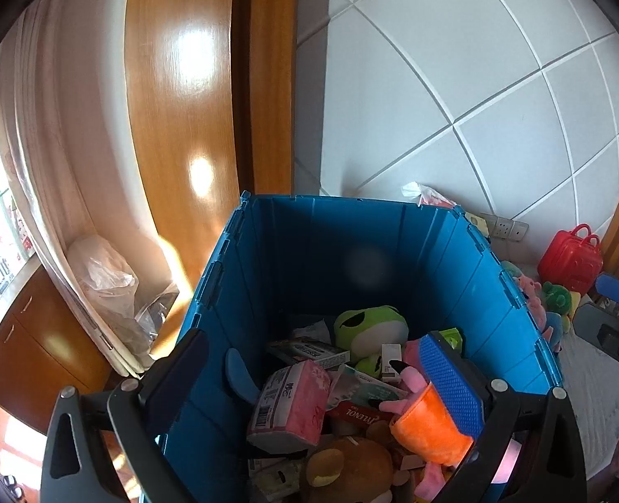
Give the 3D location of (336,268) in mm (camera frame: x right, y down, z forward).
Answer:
(56, 35, 515)

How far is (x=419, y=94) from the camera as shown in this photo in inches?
20.71

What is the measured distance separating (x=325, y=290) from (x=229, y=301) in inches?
11.38

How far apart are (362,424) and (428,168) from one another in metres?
0.667

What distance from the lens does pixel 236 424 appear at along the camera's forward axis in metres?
0.257

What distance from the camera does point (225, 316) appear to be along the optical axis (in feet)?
0.898

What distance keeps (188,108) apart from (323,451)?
0.654m

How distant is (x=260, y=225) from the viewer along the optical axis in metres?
0.444

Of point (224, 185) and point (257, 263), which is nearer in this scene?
point (257, 263)

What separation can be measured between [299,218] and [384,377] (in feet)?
0.990

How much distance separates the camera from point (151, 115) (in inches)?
18.42

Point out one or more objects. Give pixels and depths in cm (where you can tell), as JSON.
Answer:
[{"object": "brown bear plush", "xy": [350, 478]}, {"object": "pink tissue pack", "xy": [290, 404], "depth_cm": 25.0}, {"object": "green frog plush", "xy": [370, 328], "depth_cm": 38.6}, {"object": "tall blue crate", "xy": [354, 243], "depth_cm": 48.2}, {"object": "orange dress", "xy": [430, 422], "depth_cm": 18.7}]

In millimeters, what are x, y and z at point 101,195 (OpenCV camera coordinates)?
(-912, -252, 811)

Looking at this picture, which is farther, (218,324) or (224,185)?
(224,185)

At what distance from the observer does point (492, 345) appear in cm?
27.5

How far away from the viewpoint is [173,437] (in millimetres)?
132

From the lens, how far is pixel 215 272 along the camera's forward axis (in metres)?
0.274

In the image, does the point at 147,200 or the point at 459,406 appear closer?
the point at 459,406
